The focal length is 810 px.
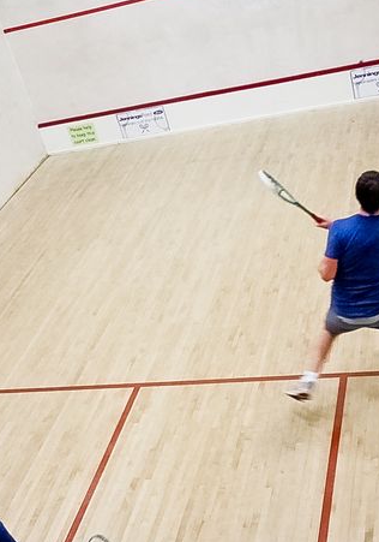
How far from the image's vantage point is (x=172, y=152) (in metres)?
6.23

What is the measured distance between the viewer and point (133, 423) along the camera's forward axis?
361cm

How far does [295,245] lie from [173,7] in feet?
8.04

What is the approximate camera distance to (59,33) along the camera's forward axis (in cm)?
640

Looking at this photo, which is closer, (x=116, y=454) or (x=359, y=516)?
(x=359, y=516)

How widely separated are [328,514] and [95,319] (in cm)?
199

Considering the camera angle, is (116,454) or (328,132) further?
(328,132)

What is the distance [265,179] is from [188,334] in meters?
1.04

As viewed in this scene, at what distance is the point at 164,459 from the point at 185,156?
317cm

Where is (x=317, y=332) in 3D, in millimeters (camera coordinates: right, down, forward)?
(604, 290, 3850)

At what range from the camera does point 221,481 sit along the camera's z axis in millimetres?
3168

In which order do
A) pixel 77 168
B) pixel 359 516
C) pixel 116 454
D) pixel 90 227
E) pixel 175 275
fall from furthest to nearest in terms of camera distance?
pixel 77 168
pixel 90 227
pixel 175 275
pixel 116 454
pixel 359 516

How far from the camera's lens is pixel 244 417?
3456 millimetres

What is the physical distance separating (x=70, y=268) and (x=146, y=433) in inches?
70.2

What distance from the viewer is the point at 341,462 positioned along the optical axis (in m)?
3.09

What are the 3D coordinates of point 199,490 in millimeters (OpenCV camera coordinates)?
(38, 857, 3154)

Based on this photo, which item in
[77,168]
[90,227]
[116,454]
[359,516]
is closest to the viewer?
[359,516]

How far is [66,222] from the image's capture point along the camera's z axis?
18.6 feet

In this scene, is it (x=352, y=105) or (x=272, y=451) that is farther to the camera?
(x=352, y=105)

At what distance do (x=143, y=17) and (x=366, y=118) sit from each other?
1859mm

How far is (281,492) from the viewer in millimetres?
3041

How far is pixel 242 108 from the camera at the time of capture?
630 centimetres

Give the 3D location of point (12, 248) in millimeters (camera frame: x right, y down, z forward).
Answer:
(-1232, -159, 5586)
